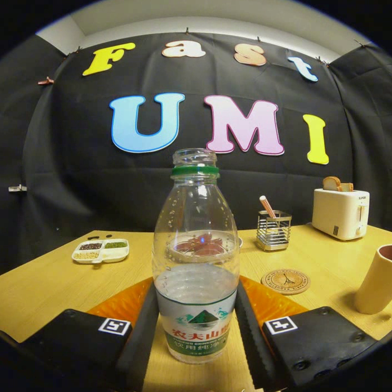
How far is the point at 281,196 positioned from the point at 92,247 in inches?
28.92

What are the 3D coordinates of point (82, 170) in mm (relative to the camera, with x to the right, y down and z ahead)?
(-473, -129, 652)

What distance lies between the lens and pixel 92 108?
62.8 centimetres

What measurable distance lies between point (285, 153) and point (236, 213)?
37.8cm

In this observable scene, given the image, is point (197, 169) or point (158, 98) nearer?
point (197, 169)

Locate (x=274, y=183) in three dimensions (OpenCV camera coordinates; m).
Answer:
(0.328, -0.063, 0.717)

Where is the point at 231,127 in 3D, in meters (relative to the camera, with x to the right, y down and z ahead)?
(0.142, -0.322, 0.692)

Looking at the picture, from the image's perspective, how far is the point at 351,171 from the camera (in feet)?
2.533

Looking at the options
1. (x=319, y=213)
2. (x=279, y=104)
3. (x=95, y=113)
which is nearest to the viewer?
(x=319, y=213)

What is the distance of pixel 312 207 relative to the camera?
0.738 meters

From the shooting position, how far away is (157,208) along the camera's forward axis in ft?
2.250

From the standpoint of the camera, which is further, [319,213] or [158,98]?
[158,98]

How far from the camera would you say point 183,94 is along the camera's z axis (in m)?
0.668

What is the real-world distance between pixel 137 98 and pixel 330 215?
2.927 feet

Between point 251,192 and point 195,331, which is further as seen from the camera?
point 251,192

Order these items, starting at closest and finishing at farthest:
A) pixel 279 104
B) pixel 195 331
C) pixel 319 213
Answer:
pixel 195 331
pixel 319 213
pixel 279 104

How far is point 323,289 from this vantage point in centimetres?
20.9

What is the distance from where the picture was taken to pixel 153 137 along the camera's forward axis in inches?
26.14

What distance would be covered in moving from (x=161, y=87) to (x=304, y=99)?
0.747 meters

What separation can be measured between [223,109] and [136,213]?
60.6cm

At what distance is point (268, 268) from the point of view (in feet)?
1.043

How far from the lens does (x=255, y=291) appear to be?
4.14 inches

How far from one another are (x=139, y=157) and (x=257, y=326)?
695 millimetres
